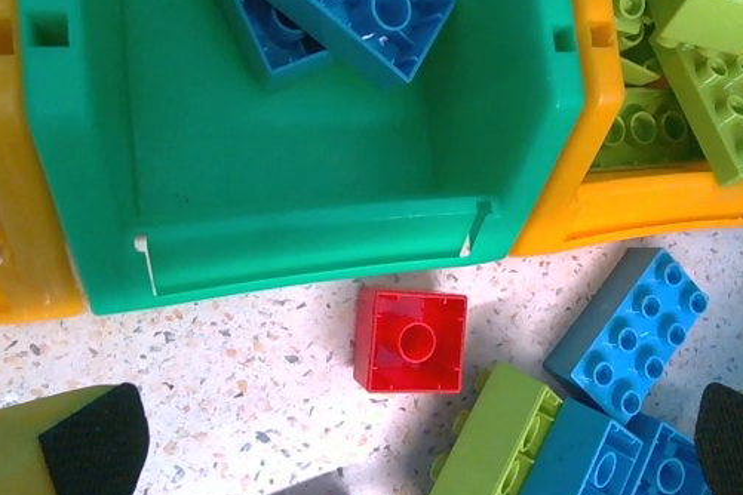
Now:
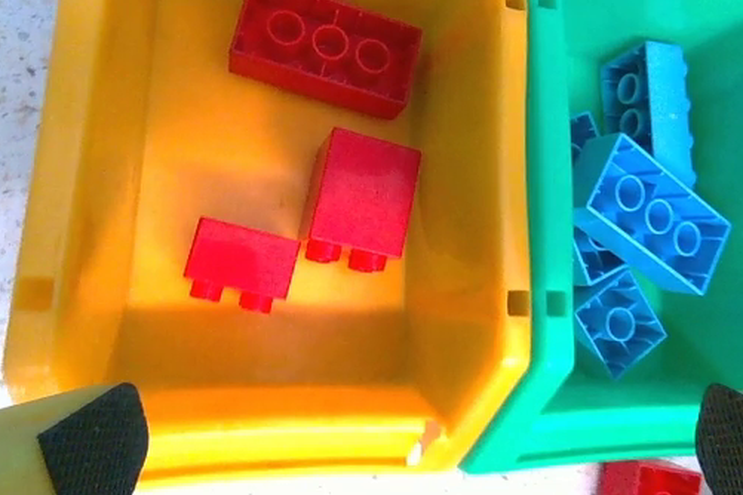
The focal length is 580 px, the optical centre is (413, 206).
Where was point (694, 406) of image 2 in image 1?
[411, 202]
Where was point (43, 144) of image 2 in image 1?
out of view
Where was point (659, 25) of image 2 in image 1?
out of view
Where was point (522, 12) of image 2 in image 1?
out of view
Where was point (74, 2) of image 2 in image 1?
out of view
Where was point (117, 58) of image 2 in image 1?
out of view
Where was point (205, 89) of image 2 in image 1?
out of view
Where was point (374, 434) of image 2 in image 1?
out of view
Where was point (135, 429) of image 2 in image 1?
on the gripper
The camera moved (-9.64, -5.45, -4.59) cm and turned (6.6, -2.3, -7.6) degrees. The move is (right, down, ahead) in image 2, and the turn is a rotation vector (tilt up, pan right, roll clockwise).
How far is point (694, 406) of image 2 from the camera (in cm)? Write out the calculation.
In image 1: (411, 202)
Lens distortion: small
Without the rotation = (411, 202) rotated by (-6.6, 2.3, 7.6) degrees = (430, 270)
Parallax in x = 430 - 694 = -264 px
Pixels from centre = 430 - 413 = 17 px
Depth = (focal length · move right - pixels from centre · move ahead) / parallax = (580 · (-9.64) - 17 · (-4.59)) / (-264) = (-5591.2 - (-78.03)) / (-264) = -5513.17 / (-264) = 20.9 cm
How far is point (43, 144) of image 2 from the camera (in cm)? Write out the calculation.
In image 1: out of view, so can't triangulate
Depth by eye ≈ 12.5 cm
